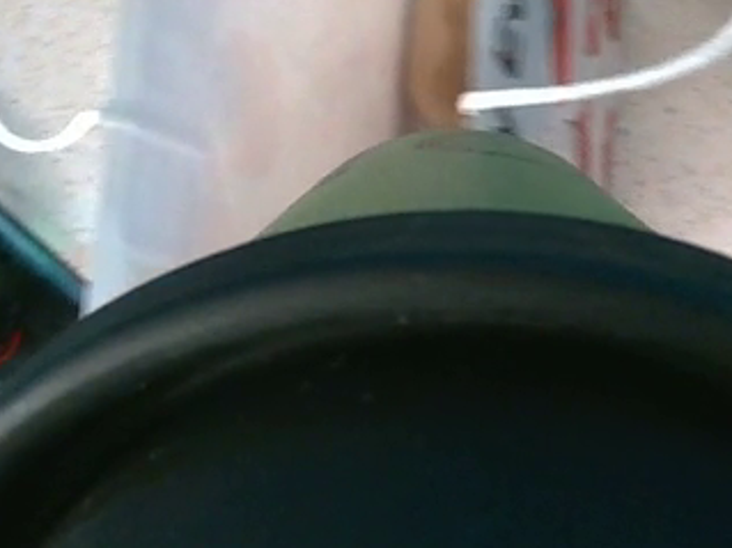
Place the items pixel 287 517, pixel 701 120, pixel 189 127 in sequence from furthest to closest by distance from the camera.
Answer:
pixel 701 120 → pixel 189 127 → pixel 287 517

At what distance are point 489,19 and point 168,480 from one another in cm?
19.7

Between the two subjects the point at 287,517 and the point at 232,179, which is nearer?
the point at 287,517

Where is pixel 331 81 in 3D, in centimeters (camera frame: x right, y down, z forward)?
(-1.5, -8.3, 38.6)

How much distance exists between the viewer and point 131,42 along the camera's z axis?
268 millimetres

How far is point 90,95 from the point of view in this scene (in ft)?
1.984

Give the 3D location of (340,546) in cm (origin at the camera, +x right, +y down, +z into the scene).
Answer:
(-0.1, 1.4, 4.8)

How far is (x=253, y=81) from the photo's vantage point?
0.327 meters

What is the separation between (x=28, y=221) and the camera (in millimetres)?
613

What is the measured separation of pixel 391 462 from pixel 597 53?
0.354 metres

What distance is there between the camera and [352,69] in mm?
402

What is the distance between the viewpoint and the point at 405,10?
455mm

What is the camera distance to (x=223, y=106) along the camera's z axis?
0.314m

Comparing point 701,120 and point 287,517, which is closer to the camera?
point 287,517

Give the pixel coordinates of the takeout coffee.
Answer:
(418,198)

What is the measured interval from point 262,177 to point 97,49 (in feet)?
1.048

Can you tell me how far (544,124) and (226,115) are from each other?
11.4cm

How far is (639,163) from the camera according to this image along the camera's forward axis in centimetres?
46.3
